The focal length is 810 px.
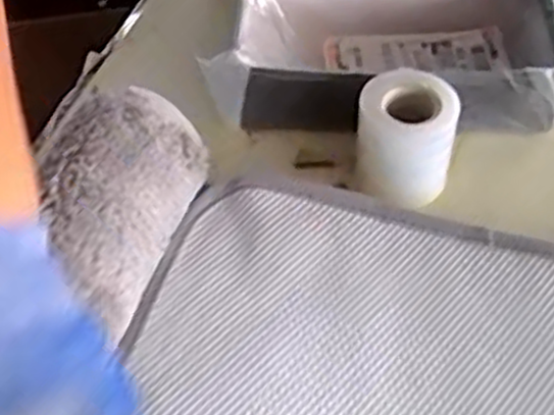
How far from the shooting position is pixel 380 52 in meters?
0.58

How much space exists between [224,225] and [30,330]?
16.5 cm

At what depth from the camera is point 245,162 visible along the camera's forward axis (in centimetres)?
55.3

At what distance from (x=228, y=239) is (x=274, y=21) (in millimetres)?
185

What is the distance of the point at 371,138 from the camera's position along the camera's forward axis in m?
0.48

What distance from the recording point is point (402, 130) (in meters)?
0.46

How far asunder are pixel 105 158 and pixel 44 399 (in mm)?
148

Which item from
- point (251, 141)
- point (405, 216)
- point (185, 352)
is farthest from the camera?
point (251, 141)

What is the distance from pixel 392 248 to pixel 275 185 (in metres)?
0.08

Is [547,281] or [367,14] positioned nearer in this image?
[547,281]

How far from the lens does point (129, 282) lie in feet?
1.36

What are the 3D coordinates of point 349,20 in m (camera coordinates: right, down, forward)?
(0.053, -0.136, 0.585)

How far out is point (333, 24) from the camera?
23.12 inches

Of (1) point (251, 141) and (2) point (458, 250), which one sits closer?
(2) point (458, 250)

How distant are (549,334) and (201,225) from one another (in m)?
0.21

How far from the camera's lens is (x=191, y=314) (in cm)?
44.4

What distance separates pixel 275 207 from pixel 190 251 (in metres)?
0.06

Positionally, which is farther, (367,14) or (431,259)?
(367,14)

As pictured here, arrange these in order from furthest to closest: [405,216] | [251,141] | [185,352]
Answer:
[251,141] > [405,216] > [185,352]

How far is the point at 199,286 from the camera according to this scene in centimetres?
45.5

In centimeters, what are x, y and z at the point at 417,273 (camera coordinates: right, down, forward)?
(8.3, 3.9, 46.8)

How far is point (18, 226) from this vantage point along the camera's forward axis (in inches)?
13.39

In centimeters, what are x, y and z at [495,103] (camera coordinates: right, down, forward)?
(13.8, -6.6, 50.1)
